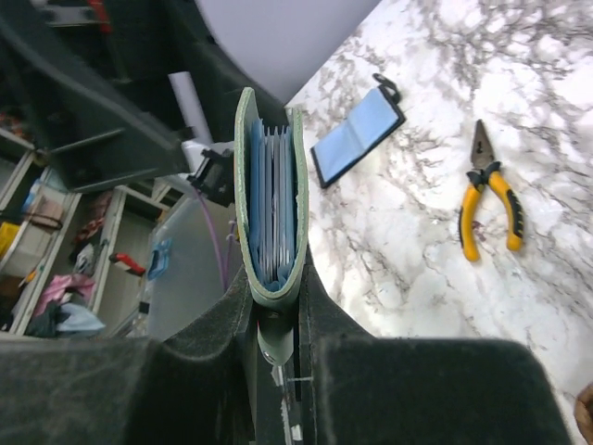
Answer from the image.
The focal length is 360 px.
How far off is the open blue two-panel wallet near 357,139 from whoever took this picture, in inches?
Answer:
21.5 inches.
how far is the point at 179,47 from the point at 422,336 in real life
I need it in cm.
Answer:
32.3 centimetres.
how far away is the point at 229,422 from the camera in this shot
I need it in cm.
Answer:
6.4 centimetres.
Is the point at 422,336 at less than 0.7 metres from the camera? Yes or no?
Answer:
Yes.
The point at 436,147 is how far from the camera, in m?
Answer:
0.434 metres.
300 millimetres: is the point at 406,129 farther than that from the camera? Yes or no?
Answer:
Yes.
